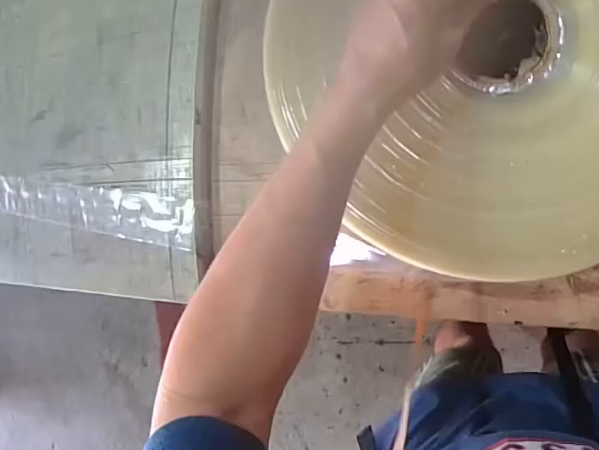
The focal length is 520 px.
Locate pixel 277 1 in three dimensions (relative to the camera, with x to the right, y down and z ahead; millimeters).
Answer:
(-31, -190, 424)

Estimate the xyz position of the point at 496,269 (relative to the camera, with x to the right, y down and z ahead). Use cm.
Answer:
(15.0, 3.3, 37.7)

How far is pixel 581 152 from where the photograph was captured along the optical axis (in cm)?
34.1

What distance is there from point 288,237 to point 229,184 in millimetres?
216

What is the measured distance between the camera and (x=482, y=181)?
375 millimetres

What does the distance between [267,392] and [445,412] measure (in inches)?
11.78

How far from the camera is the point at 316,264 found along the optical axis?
1.132 ft

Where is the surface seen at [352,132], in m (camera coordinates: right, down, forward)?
(0.033, -0.060, 0.338)

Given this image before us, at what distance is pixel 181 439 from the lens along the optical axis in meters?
0.274

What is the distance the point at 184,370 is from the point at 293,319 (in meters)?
0.080

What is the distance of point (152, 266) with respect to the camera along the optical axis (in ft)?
1.806

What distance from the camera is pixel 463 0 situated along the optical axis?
32.5 centimetres

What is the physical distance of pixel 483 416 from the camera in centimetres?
51.1

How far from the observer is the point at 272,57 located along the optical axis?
43.2 centimetres

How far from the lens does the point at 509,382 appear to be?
581 mm
